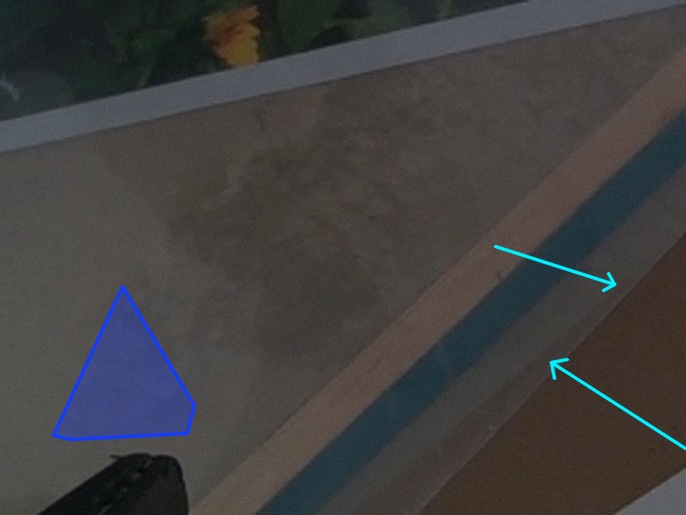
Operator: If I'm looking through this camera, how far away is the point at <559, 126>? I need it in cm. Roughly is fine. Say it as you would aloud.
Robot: Twenty-seven centimetres.
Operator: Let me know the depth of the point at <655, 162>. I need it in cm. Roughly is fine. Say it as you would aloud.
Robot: Twenty-four centimetres.
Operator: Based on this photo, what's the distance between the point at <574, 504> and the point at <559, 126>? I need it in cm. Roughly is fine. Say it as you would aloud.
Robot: Eleven centimetres.
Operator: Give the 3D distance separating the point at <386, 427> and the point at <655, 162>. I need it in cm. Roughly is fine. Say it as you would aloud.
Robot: Ten centimetres.
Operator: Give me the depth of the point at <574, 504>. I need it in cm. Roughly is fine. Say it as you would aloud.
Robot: Twenty-two centimetres.
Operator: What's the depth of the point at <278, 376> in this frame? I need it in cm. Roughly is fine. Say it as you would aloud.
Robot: Twenty-seven centimetres.
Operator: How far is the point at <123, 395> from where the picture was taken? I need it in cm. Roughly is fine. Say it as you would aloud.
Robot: Thirty centimetres.
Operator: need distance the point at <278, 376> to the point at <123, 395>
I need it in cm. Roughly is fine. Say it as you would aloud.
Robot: Five centimetres.
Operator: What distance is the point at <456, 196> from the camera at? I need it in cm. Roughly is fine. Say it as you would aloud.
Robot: Twenty-eight centimetres.
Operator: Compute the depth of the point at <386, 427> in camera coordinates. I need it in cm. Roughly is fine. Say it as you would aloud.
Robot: Twenty-four centimetres.
